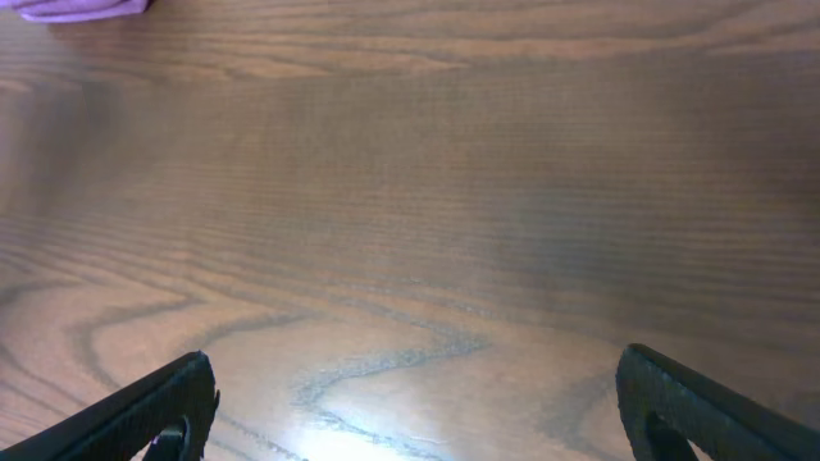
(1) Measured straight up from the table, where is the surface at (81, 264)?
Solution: 0.0 centimeters
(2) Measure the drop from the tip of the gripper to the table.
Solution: 13.7 centimeters
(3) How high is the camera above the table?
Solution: 23.4 centimeters
